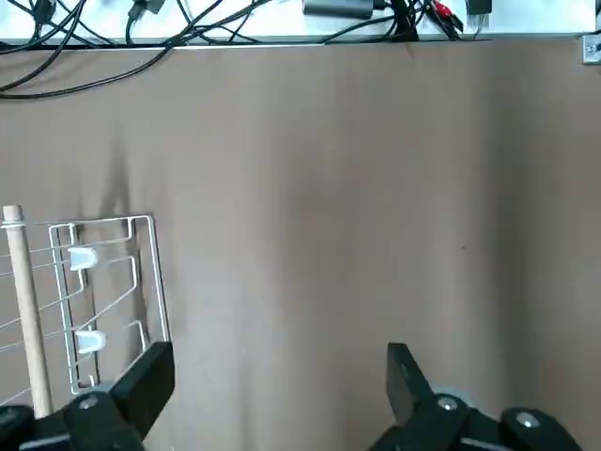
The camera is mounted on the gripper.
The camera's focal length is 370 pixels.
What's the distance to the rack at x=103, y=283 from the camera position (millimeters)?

495mm

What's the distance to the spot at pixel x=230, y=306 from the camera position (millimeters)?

509mm

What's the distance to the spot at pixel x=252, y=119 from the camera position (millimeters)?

505mm

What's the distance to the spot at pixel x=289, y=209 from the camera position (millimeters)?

512mm

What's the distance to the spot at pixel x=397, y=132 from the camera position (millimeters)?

520mm

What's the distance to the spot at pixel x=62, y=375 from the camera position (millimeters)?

495mm

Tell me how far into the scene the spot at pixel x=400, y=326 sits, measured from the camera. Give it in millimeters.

527mm

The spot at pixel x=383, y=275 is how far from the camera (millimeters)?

524mm

